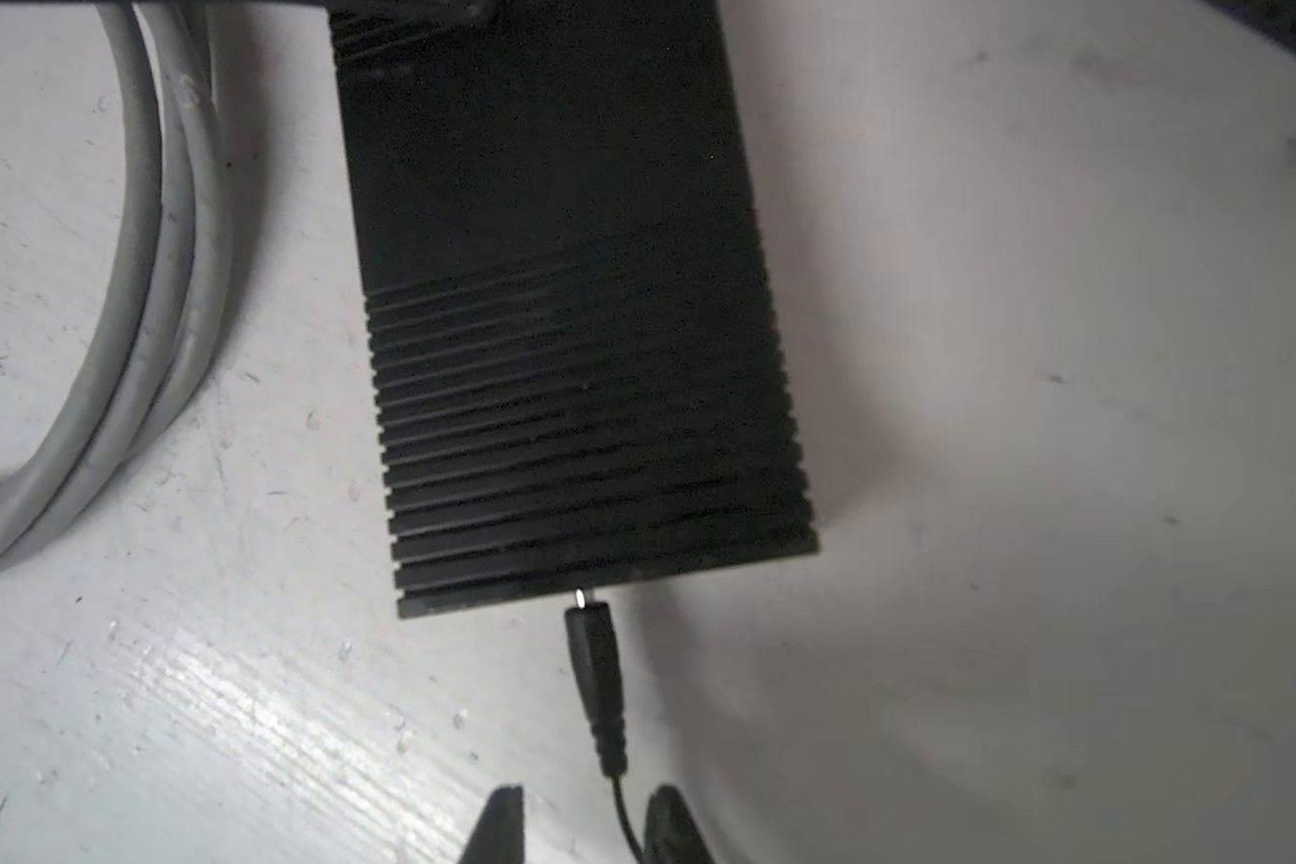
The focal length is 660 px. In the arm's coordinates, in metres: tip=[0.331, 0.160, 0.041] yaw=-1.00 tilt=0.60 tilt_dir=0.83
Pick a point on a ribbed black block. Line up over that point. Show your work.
Ribbed black block: pixel (584, 408)
Where the gripper would land: (597, 771)
Offset right in the picture ≈ 0.001 m
Offset up in the picture ≈ 0.057 m
Picture right, in the arm's axes = (cos(yaw), sin(yaw)) = (cos(-1.00), sin(-1.00)) = (0.540, -0.841)
Picture up, in the arm's axes = (-sin(yaw), cos(yaw)) = (0.841, 0.540)
Move = offset right · picture right + offset up · picture up = 0.001 · (0.540, -0.841) + 0.057 · (0.841, 0.540) = (0.048, 0.030) m
Target = tip + move = (0.331, 0.160) + (0.048, 0.030) = (0.379, 0.190) m
Distance to move = √(0.048² + 0.030²) = 0.057 m
Already lined up (within 0.02 m)? 0.057 ≥ 0.02, so no
